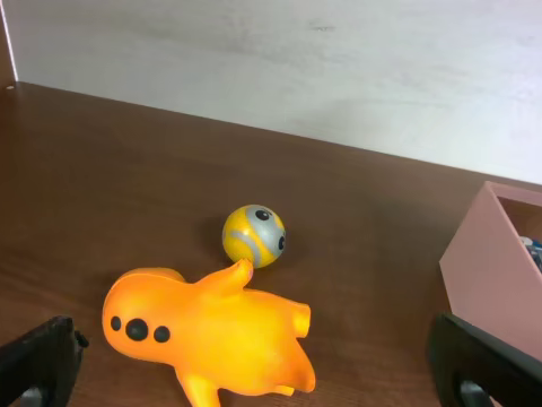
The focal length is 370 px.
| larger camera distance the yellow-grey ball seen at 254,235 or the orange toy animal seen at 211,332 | The yellow-grey ball. |
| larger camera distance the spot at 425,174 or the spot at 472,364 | The spot at 425,174. |
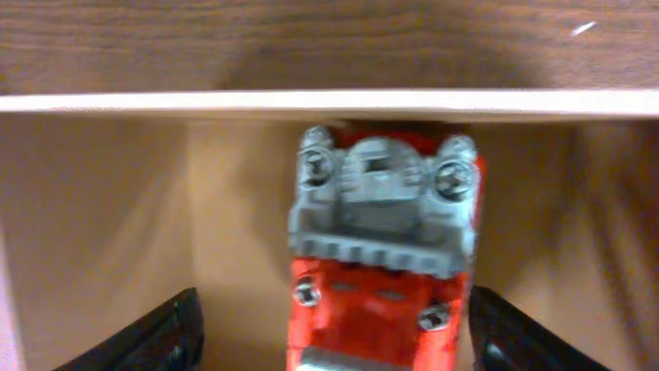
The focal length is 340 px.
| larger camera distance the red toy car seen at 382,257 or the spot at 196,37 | The spot at 196,37. |
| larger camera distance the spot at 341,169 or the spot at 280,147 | The spot at 280,147. |
